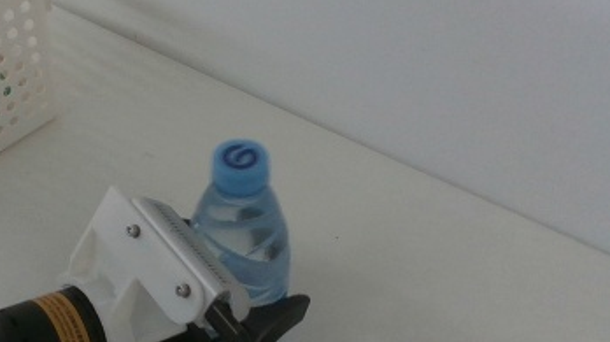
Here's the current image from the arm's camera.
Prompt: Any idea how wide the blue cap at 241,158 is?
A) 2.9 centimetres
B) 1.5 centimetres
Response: A

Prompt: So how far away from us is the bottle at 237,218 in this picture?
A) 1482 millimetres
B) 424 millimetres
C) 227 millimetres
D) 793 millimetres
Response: B

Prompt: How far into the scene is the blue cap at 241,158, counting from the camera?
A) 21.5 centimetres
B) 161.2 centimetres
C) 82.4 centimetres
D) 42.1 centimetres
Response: D

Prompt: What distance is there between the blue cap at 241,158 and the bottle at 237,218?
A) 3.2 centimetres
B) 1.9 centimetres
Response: A

